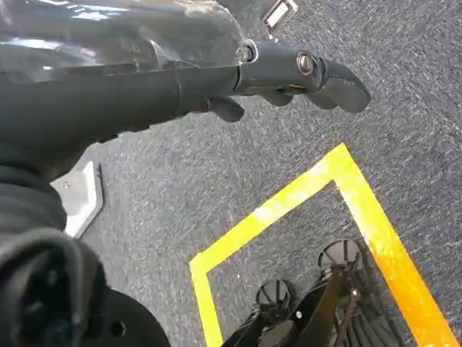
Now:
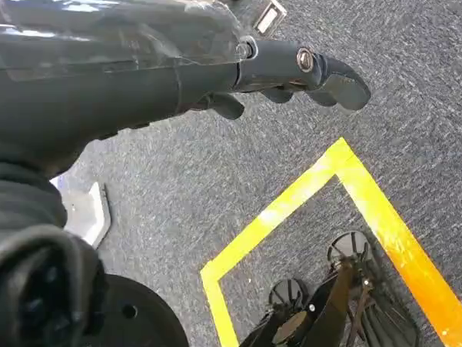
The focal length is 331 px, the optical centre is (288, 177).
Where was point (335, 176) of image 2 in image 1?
[332, 181]
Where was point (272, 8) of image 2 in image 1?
[283, 2]
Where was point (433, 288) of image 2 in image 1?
[420, 304]
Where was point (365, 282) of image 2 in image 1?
[353, 293]
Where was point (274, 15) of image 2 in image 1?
[285, 9]
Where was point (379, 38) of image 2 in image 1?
[389, 46]
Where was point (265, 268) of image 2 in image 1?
[255, 266]
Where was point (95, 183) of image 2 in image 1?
[90, 162]
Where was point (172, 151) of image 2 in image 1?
[170, 138]
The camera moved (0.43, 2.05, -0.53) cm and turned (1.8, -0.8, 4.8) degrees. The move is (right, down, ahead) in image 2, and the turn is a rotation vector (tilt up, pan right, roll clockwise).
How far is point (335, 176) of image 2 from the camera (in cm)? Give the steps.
Match in image 1: (332, 181)
Lens distortion: small
Corrected for the turn = (332, 181) rotated by (-1.8, 0.8, -4.8) degrees = (337, 188)
Parallax in y = 188 - 176 = 12 px
Pixels from centre = 188 - 177 = 11 px
Depth = (focal length * move down - pixels from centre * move ahead) / parallax = (331 * 2.05 - 11 * (-0.53)) / 12 = (678.55 - (-5.83)) / 12 = 684.38 / 12 = 57.0 cm
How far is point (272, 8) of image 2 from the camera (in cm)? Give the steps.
Match in image 1: (283, 2)
Lens distortion: small
Corrected for the turn = (283, 2) rotated by (-1.8, 0.8, -4.8) degrees = (274, 16)
Parallax in y = 16 - 8 = 8 px, too small to triangulate
Estimated depth ~ 76.5 cm
